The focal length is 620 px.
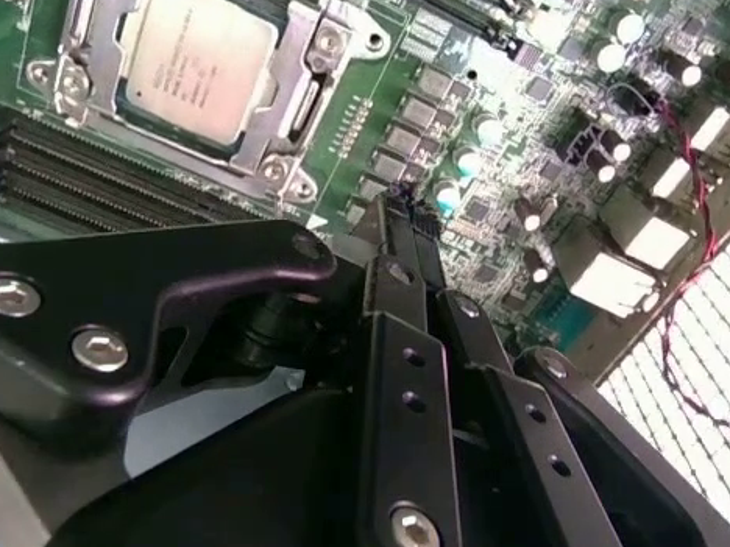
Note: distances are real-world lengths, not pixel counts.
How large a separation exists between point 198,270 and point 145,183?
0.137 m

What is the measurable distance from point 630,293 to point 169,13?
0.552 feet

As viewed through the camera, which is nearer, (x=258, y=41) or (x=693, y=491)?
(x=693, y=491)

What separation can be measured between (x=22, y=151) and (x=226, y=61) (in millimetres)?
81

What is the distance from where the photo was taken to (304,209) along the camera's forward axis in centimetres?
22.1

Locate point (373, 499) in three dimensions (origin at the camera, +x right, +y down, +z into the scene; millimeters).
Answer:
(1, 24, 65)

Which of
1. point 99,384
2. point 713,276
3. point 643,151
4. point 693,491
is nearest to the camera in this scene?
point 99,384

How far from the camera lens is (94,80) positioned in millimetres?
191

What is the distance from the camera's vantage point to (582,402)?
0.110 meters

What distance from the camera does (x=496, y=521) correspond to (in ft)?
0.265

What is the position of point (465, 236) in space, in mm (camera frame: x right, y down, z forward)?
(36, -14, 225)

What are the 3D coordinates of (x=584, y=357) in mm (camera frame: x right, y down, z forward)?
(79, 30, 224)

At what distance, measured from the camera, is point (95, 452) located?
7.1 centimetres

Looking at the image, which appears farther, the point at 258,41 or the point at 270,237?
the point at 258,41

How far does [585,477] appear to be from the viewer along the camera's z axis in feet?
0.281

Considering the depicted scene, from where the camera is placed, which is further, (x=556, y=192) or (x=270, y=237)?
(x=556, y=192)

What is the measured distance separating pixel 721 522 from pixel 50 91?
0.213m

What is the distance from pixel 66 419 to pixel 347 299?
0.057m

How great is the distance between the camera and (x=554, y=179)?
0.695 ft

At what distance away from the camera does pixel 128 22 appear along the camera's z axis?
18.2cm

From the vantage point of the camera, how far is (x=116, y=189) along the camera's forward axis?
216mm

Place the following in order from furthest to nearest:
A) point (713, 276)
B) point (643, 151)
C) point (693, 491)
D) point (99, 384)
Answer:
point (643, 151) > point (713, 276) > point (693, 491) > point (99, 384)
